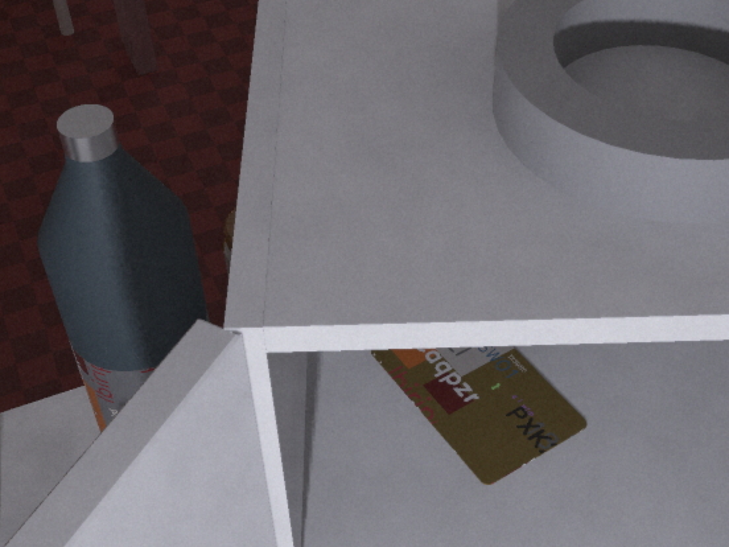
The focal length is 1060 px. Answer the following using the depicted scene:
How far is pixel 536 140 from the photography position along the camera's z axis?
0.322 metres

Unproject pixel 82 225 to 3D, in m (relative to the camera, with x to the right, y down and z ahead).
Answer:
(-0.155, -0.026, 0.587)

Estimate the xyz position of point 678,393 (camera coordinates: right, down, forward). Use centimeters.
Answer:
(13.3, 5.1, 44.8)

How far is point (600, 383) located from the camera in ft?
1.486

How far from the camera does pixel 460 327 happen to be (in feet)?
0.948

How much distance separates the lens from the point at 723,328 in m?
0.291

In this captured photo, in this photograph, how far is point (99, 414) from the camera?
0.702 metres

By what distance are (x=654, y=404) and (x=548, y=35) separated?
17.9 cm

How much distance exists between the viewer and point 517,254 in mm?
305

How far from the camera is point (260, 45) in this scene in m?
0.383

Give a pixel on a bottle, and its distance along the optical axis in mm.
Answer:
(116, 260), 593 mm

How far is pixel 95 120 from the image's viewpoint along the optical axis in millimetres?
571

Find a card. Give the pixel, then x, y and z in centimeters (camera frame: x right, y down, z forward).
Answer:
[484, 404], at (5.0, 5.5, 44.6)
